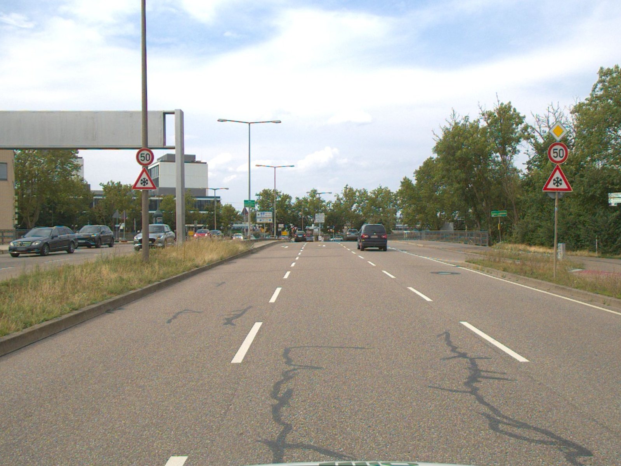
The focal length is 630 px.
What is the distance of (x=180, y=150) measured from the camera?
104 ft

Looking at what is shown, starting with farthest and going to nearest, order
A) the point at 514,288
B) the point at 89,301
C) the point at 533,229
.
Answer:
the point at 533,229
the point at 514,288
the point at 89,301

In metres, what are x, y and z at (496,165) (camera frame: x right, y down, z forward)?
(14.26, -4.92, 47.62)

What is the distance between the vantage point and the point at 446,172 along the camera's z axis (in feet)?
149

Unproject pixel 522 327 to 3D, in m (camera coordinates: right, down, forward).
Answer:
(3.29, 1.40, 9.62)

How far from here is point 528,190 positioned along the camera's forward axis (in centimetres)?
4371

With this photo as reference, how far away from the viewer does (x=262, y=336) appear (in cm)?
881

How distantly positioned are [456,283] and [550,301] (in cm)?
430

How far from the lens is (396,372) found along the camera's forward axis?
263 inches

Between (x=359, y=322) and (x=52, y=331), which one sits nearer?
(x=52, y=331)

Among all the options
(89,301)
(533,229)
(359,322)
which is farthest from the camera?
(533,229)

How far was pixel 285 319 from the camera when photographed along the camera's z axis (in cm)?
1055

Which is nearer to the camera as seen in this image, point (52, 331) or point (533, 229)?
point (52, 331)

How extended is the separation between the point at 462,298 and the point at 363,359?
685cm

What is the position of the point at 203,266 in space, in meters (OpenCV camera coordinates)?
(-4.01, 1.22, 23.80)

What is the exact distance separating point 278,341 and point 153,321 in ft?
10.1

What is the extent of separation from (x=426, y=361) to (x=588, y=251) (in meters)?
32.2

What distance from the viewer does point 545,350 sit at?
25.5ft

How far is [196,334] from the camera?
921cm

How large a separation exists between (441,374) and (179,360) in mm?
3032

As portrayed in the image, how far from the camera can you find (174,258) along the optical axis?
85.0ft

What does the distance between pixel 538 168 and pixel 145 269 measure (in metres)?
32.0

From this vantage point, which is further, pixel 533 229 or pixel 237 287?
pixel 533 229
